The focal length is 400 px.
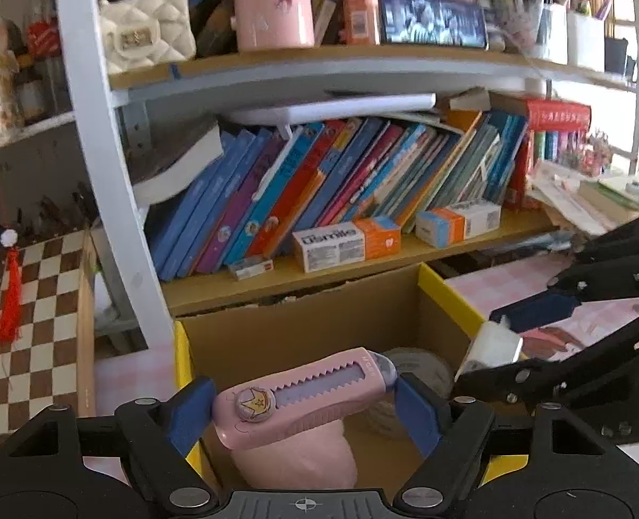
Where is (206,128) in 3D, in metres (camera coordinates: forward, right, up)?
(0.449, -0.135, 0.160)

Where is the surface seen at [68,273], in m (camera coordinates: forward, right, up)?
(0.398, -0.293, -0.012)

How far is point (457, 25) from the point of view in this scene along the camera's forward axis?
44.1cm

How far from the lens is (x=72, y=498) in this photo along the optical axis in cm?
4.9

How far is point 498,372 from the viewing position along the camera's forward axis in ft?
0.532

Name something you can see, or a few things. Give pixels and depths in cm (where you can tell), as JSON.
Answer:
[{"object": "bookshelf", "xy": [351, 280]}, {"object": "utility knife", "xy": [300, 396], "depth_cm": 13.8}, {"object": "tape roll", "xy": [417, 371]}, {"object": "chessboard", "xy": [40, 322], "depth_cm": 35.6}]

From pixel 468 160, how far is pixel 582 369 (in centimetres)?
54.1

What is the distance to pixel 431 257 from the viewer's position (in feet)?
1.857

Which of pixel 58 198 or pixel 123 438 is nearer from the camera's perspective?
pixel 123 438

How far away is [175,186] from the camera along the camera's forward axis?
1.448 ft

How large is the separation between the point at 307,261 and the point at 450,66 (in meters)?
0.387

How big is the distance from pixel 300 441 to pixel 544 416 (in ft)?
0.658

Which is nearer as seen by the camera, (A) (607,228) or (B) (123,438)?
(B) (123,438)

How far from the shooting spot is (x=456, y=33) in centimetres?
44.5

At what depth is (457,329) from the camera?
1.063 feet

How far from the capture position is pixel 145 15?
0.328 m

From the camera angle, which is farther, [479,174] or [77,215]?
[479,174]

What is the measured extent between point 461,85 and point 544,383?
70.0 cm
